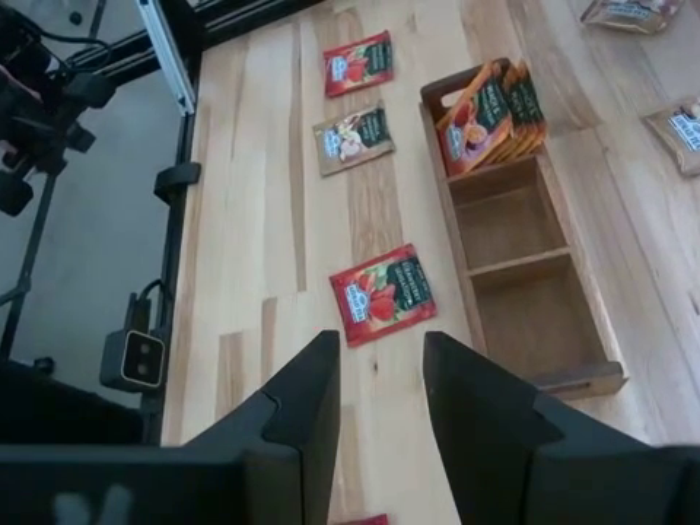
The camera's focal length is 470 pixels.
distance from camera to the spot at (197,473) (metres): 0.035
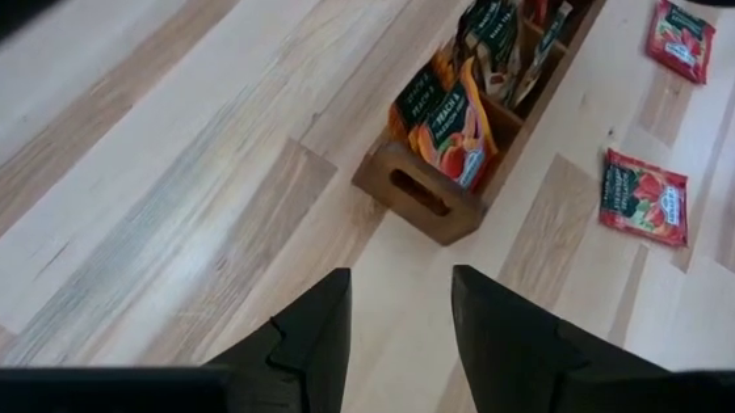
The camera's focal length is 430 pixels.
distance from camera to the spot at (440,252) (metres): 0.287
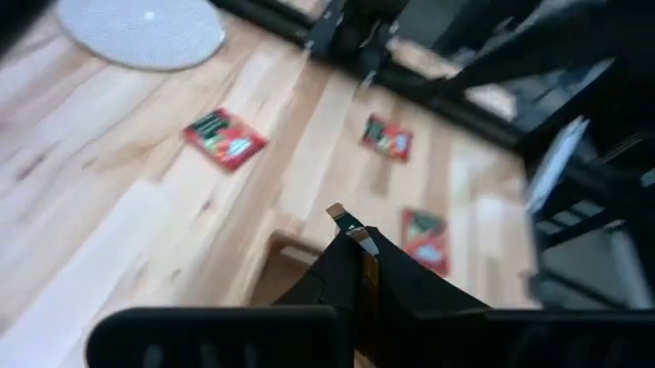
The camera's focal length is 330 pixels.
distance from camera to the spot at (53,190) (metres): 0.296
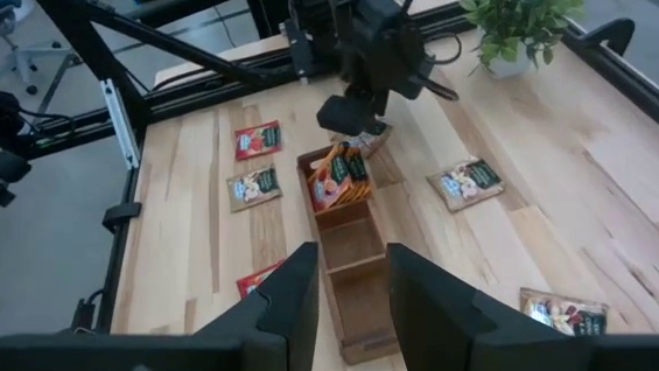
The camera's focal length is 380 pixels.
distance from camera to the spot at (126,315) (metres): 0.455
